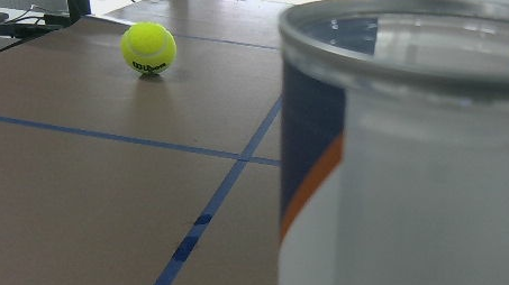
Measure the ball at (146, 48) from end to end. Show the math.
Actual span ≈ 6.8 cm
Endpoints: (120, 48), (175, 48)
Span in pixels = 175 − 120 = 55 px
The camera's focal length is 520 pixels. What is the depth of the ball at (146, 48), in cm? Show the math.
Distance = focal length × actual span / span in pixels = 520 × 6.8 / 55 = 64.3 cm
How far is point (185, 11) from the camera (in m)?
1.021
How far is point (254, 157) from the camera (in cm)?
51.3
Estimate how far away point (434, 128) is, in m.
0.112
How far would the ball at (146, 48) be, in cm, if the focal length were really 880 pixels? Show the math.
Distance = focal length × actual span / span in pixels = 880 × 6.8 / 55 = 108.8 cm
